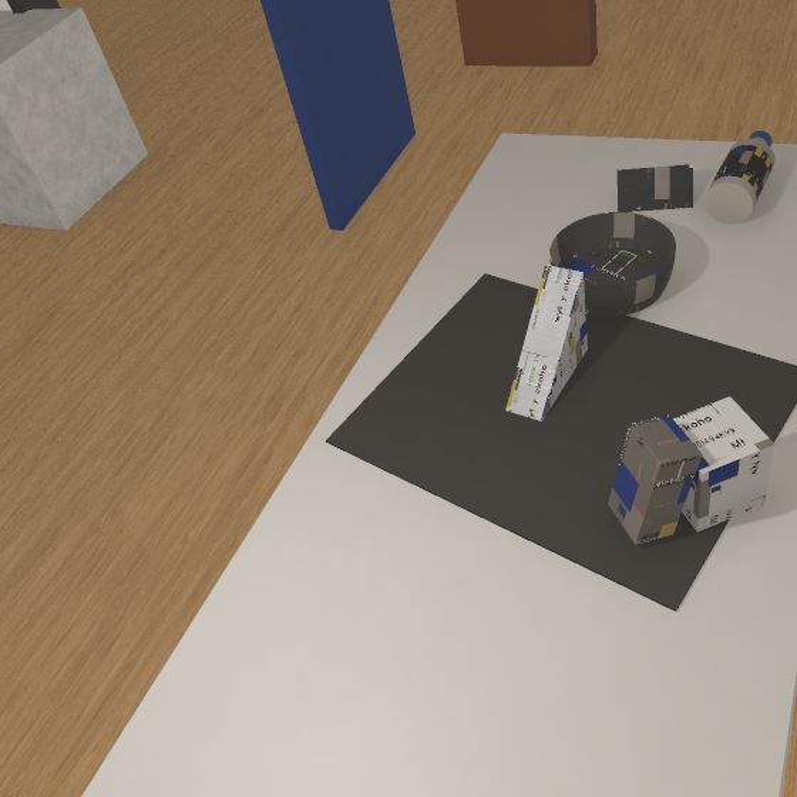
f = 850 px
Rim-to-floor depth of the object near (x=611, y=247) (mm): 46 mm
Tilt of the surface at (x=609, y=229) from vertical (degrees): 8 deg
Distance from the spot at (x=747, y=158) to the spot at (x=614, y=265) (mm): 210 mm
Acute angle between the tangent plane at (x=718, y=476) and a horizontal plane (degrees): 89 deg
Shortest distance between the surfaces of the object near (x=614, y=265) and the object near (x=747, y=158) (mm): 90 mm
